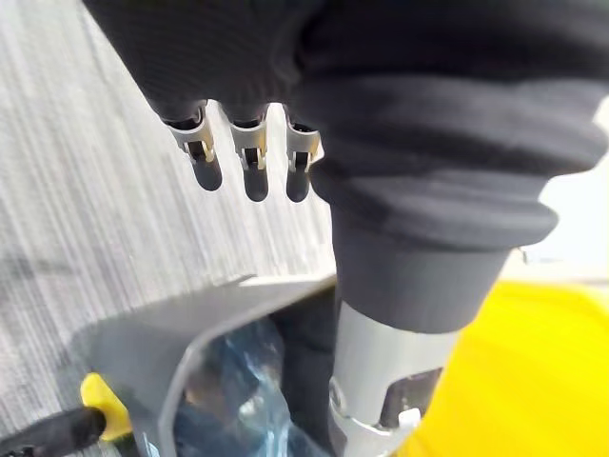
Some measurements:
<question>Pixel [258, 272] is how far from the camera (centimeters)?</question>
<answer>77.2 centimeters</answer>
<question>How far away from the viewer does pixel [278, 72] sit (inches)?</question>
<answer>2.5 inches</answer>
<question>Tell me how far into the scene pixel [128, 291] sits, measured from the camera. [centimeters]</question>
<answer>53.3 centimeters</answer>
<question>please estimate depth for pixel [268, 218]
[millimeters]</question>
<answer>812 millimeters</answer>
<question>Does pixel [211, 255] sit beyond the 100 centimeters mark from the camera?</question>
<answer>no</answer>
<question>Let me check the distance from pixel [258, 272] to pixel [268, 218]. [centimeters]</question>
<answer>15.5 centimeters</answer>
